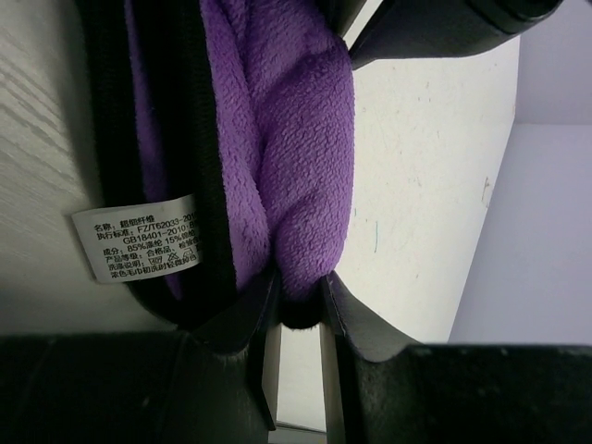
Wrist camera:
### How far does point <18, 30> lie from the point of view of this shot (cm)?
7.9 centimeters

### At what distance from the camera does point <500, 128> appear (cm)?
65.2 centimeters

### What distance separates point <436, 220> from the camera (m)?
0.402 meters

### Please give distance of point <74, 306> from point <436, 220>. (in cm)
36.9 centimeters

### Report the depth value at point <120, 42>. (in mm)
93 millimeters

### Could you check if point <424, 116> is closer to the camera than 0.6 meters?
yes

